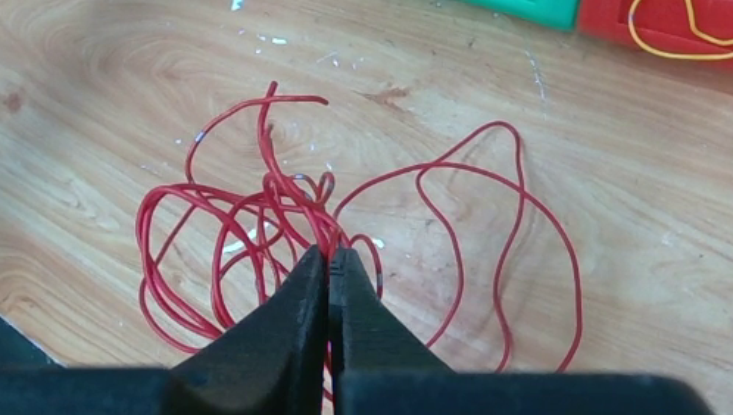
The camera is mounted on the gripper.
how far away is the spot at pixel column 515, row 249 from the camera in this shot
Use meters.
0.270 m.

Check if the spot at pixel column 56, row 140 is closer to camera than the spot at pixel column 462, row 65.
Nope.

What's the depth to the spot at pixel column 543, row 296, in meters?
0.262 m.

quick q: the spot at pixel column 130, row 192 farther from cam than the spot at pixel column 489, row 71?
Yep.

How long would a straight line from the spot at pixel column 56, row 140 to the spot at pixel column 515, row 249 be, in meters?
0.286 m.

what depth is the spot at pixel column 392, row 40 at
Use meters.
0.312 m.

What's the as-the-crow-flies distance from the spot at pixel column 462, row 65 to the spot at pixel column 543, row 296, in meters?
0.112 m.

